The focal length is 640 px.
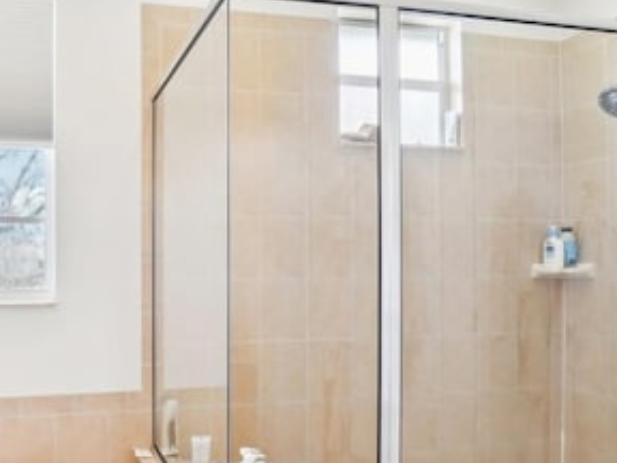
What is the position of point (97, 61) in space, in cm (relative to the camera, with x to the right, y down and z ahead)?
(-79, -62, 234)

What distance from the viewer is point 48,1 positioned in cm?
230

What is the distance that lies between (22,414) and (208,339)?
3.07 ft

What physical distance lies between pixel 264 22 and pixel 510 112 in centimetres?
80

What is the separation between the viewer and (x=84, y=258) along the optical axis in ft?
7.42

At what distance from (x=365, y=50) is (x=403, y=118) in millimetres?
205

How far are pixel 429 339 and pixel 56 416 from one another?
1338mm

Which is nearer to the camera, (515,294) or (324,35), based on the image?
(324,35)

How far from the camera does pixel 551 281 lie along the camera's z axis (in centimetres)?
206

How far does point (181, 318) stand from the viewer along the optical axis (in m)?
1.99

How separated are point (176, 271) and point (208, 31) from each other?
2.46 ft

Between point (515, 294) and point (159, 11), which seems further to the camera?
point (159, 11)

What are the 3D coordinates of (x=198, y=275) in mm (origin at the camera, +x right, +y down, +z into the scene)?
(-325, 128, 1823)

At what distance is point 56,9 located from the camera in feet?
7.53

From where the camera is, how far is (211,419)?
1.72 m

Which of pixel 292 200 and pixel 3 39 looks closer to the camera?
pixel 292 200

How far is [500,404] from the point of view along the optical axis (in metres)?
2.06

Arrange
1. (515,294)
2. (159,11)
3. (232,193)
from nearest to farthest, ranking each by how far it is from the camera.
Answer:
1. (232,193)
2. (515,294)
3. (159,11)

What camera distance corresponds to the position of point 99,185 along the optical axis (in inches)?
90.4

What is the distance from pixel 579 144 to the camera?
6.77ft

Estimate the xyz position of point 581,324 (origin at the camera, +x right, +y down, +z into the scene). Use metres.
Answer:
(0.80, 0.29, 2.09)

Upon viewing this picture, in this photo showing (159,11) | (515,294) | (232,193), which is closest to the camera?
(232,193)

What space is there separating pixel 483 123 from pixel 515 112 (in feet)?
0.34
